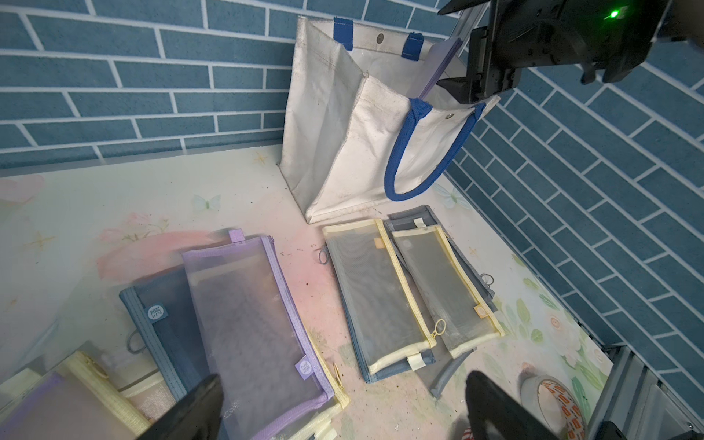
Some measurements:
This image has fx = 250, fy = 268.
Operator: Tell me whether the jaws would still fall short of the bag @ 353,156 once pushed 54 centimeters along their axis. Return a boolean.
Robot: False
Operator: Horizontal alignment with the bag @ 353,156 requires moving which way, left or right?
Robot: right
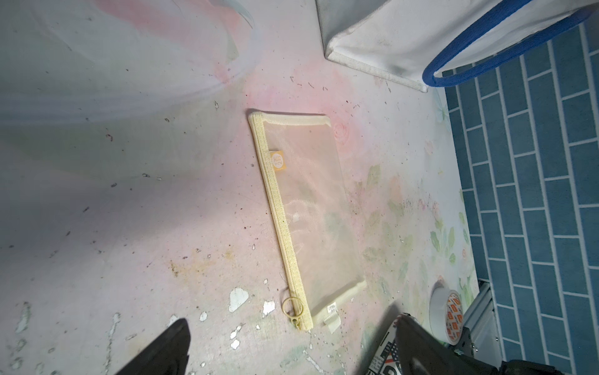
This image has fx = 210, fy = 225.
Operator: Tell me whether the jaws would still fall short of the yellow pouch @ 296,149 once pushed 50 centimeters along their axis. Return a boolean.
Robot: False
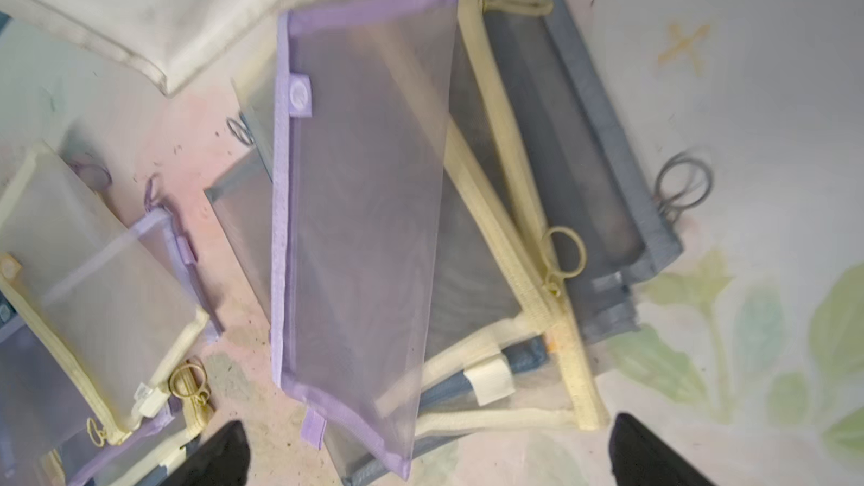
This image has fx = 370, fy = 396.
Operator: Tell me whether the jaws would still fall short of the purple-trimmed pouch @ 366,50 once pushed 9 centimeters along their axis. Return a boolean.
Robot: True
